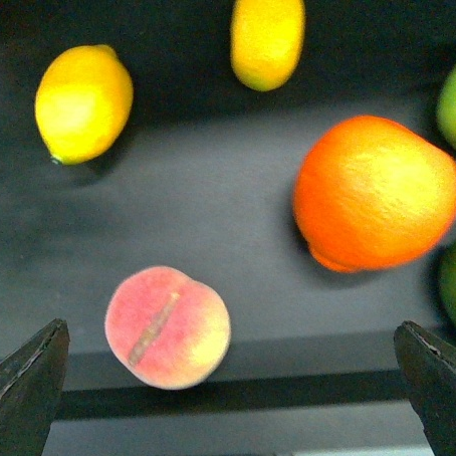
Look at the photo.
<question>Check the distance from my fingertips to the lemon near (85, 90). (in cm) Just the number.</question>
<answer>24.6</answer>
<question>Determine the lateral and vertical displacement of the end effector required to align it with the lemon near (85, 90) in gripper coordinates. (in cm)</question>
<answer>8.8 left and 2.3 up</answer>
